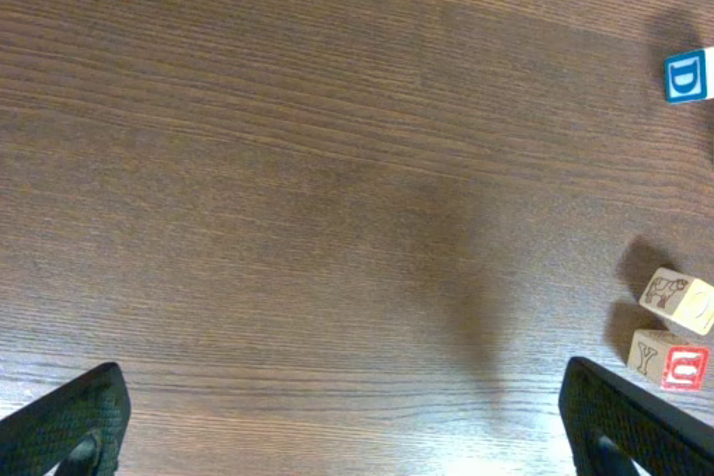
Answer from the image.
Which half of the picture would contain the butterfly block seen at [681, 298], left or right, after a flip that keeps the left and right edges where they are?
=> right
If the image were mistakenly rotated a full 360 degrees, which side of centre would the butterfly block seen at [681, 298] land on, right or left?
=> right
